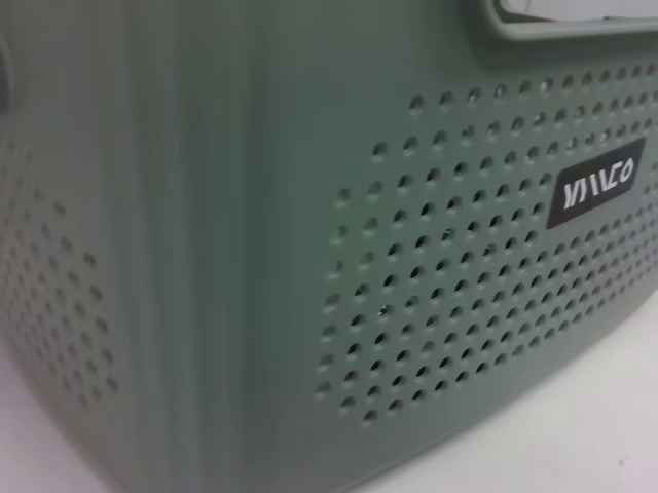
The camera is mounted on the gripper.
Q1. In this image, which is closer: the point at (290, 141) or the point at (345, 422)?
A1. point at (290, 141)

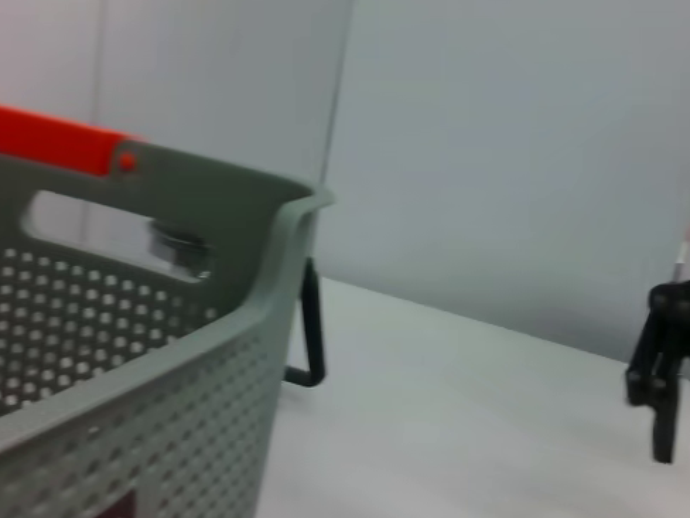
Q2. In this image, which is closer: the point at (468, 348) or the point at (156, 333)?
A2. point at (156, 333)

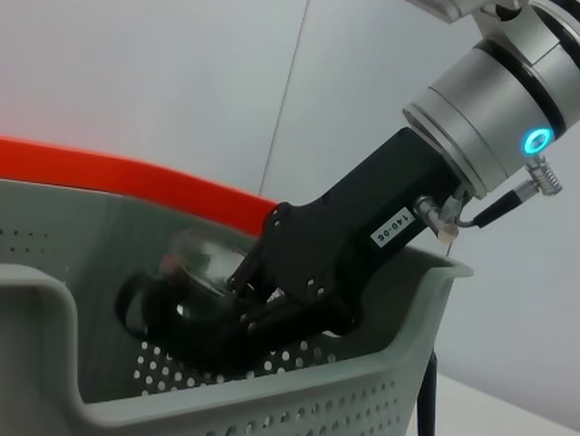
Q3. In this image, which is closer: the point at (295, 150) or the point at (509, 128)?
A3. point at (509, 128)

